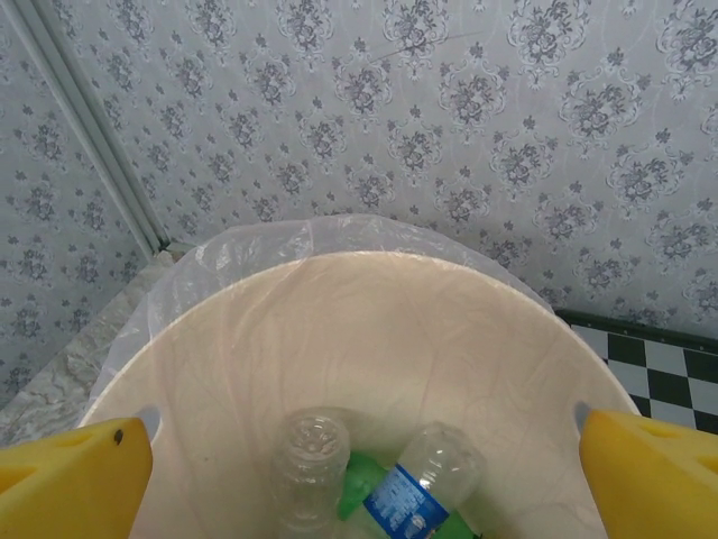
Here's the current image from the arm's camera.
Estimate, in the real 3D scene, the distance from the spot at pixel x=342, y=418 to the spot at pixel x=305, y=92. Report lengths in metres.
0.35 m.
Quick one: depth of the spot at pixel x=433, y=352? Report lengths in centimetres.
32 cm.
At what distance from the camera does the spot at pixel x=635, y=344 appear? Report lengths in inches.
20 in.
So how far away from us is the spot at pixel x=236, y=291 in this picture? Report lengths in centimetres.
27 cm.
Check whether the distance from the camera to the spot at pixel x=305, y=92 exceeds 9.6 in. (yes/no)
Yes.
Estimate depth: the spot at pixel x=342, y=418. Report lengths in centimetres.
39 cm.
